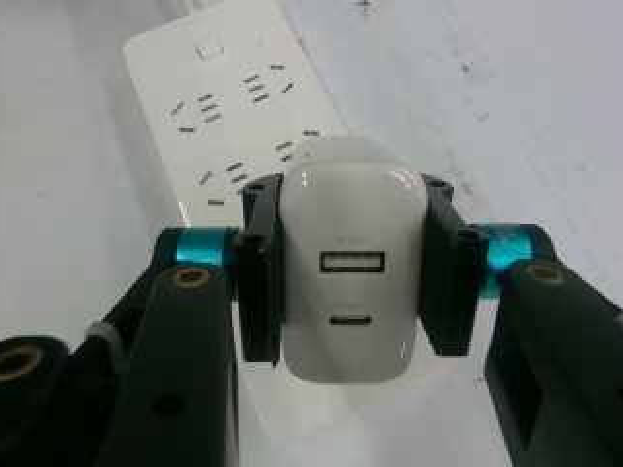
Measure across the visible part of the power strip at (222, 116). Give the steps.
Real span ~ 8.6 cm
Endpoints: (155, 143), (318, 78)
Span in pixels = sqrt((318 - 155)**2 + (143 - 78)**2) = 175 px
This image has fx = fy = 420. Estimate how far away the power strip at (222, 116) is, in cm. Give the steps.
Depth = focal length * real span / span in pixels = 420 * 8.6 / 175 = 20.6 cm
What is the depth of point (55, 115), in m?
0.247
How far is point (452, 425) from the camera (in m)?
0.187
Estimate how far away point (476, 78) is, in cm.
24.1
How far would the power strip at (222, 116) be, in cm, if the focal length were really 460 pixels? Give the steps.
Depth = focal length * real span / span in pixels = 460 * 8.6 / 175 = 22.6 cm
